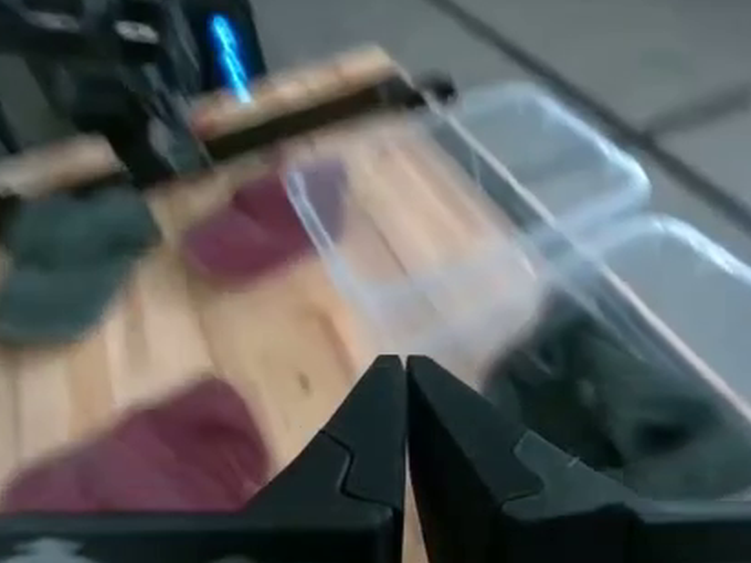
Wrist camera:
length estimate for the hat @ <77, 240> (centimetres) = 20.5
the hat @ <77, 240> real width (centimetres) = 13.8
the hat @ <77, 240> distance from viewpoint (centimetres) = 64.0
